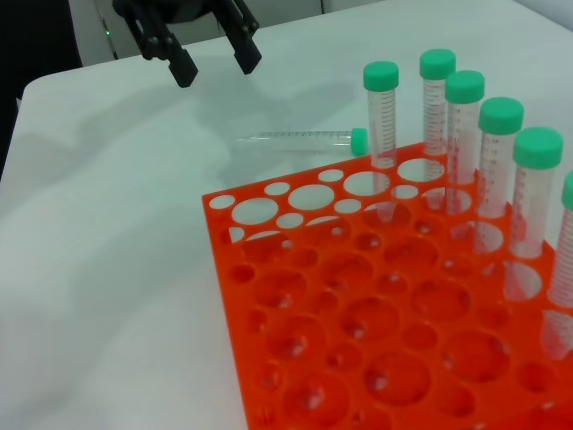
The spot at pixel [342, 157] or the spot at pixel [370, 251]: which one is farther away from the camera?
the spot at pixel [342, 157]
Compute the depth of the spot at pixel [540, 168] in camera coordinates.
27.1cm
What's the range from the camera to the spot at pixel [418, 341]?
28.5cm
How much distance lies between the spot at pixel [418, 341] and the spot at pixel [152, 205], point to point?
27.9cm
